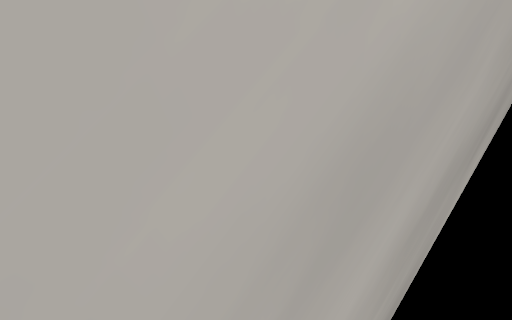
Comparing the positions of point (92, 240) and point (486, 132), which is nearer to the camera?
point (92, 240)

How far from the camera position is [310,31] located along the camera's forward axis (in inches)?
7.43

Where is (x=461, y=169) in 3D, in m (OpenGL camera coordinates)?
(0.481, -0.022, -1.132)

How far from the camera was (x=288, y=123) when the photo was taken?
0.687 feet

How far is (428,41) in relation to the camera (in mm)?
348

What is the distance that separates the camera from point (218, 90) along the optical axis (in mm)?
154

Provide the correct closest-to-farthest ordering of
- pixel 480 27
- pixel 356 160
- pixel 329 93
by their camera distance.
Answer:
pixel 329 93
pixel 356 160
pixel 480 27

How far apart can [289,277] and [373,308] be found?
0.60 m

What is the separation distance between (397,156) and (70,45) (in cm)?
37.7

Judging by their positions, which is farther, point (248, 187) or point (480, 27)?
point (480, 27)

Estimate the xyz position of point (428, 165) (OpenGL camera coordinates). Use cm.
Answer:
(22.7, -0.7, -63.5)

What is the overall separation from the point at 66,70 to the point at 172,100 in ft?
0.12

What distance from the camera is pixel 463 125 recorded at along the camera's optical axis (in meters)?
0.77

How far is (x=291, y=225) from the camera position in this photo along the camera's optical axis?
0.899 feet

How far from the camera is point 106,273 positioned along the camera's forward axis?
147 millimetres

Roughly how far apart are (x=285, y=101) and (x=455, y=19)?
25.9 centimetres

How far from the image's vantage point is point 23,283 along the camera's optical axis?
0.394 ft

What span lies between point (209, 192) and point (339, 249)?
25.4 centimetres

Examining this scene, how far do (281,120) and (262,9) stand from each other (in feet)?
0.19

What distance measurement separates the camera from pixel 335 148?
0.915ft

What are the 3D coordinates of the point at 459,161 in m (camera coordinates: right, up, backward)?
(0.419, -0.003, -0.994)

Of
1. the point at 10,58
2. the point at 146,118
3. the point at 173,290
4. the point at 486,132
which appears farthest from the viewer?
the point at 486,132

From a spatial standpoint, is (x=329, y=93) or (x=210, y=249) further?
(x=329, y=93)
